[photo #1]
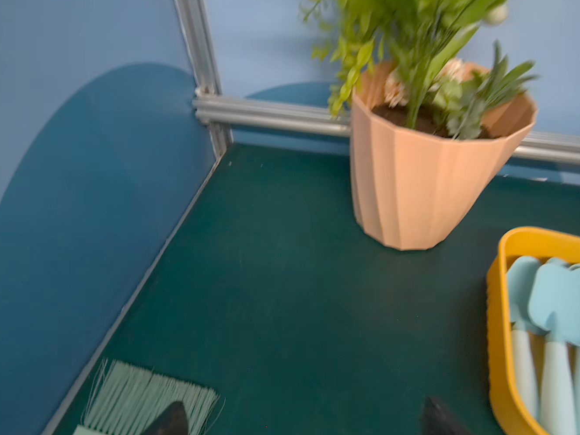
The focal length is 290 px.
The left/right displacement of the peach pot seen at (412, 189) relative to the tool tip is 117 millimetres right.
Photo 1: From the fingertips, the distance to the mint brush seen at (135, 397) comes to 284 millimetres.
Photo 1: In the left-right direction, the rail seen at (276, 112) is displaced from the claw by 48 millimetres left.
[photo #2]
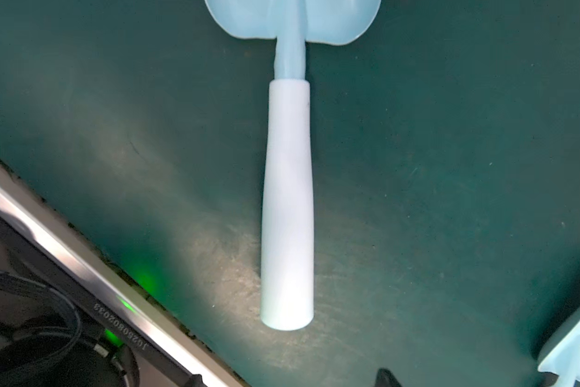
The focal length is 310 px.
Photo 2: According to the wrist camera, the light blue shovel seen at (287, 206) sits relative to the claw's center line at 25 millimetres up.
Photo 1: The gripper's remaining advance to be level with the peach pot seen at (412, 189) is 242 millimetres.
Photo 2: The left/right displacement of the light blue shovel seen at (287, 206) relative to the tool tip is 2 millimetres left.
